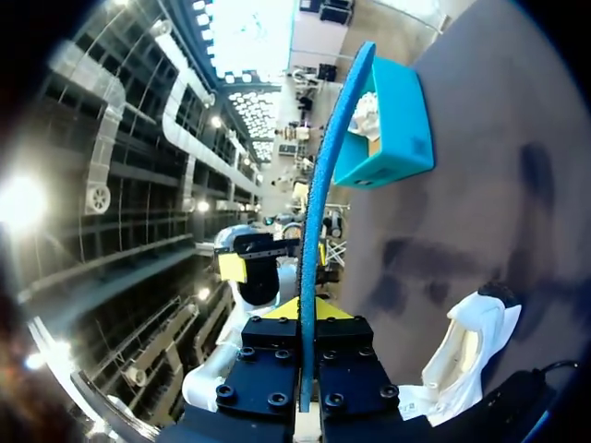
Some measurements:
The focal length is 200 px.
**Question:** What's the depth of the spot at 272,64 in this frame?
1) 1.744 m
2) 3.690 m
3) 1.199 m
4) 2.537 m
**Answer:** 3

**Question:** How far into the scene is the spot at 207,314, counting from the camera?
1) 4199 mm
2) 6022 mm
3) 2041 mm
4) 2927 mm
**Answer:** 2

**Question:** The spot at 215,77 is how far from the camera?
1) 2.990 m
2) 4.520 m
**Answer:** 2

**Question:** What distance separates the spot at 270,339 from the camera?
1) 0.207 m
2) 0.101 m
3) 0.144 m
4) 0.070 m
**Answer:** 4

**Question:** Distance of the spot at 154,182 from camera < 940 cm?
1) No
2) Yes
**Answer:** 2

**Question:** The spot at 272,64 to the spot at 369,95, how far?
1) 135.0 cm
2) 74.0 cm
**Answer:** 1

